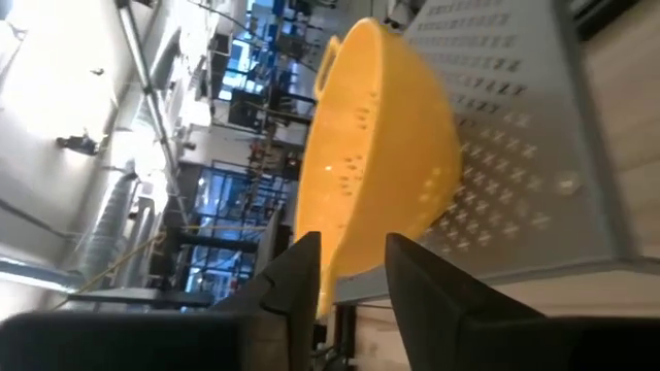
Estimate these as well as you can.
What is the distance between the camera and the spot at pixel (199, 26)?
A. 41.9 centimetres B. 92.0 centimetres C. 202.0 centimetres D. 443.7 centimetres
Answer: D
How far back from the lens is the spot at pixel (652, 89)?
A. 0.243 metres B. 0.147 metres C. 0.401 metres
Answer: A
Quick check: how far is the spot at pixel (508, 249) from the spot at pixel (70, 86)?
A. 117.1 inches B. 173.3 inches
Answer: B
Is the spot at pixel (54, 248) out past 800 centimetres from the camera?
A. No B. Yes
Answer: A
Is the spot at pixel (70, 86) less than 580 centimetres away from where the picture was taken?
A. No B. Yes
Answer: B
